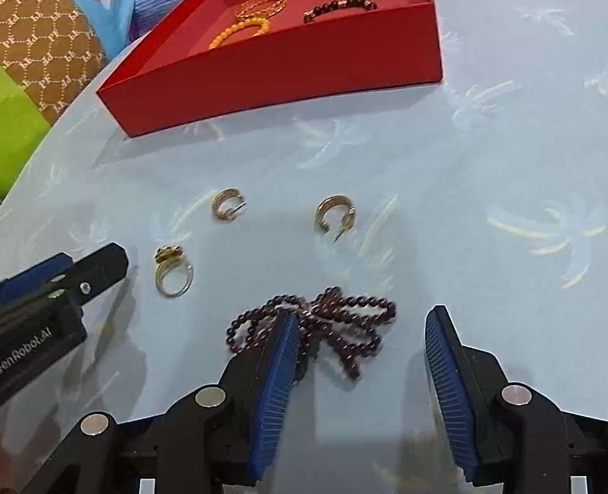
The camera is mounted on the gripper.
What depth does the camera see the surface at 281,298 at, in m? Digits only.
0.161
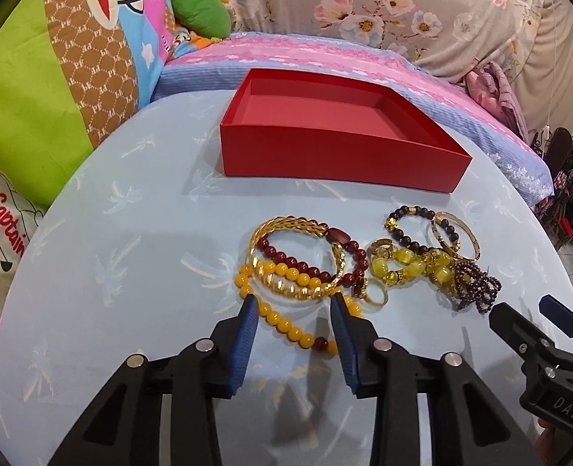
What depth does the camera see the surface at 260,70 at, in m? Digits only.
0.317
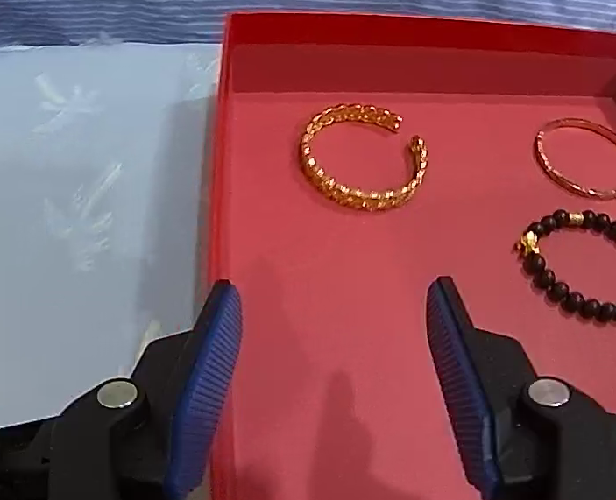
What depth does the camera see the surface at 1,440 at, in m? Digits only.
0.076
